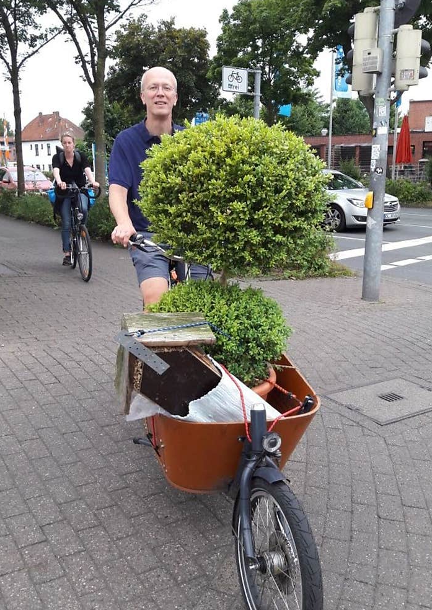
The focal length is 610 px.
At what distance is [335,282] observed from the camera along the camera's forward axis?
377 inches

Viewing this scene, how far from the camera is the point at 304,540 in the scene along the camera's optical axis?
183 cm

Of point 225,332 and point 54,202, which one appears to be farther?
point 54,202

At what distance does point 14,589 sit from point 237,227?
1.67m

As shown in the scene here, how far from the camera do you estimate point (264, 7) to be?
92.5 feet

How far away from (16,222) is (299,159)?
676 inches

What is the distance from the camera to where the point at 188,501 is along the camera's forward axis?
299 cm

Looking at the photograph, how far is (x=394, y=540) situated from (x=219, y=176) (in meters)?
1.80

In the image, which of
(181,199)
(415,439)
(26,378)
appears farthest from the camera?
(26,378)

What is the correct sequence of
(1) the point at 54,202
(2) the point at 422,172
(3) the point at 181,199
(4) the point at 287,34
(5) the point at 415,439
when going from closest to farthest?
1. (3) the point at 181,199
2. (5) the point at 415,439
3. (1) the point at 54,202
4. (4) the point at 287,34
5. (2) the point at 422,172

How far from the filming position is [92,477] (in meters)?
3.19

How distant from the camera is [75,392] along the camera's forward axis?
437 centimetres

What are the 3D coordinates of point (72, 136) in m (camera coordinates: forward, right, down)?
(9.03, -2.09, -2.45)

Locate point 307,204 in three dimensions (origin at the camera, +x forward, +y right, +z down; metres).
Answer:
(2.60, 0.39, -0.43)

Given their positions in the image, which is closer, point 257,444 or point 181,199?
point 257,444

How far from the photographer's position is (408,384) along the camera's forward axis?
191 inches

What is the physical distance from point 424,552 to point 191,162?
6.44 feet

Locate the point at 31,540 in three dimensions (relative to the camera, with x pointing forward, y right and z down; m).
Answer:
(2.66, -0.81, 1.03)

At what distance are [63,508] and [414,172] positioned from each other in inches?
1592

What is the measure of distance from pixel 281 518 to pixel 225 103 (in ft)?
118

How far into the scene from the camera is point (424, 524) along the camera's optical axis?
9.36ft

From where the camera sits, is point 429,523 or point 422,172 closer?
point 429,523

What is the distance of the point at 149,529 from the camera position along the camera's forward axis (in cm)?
275
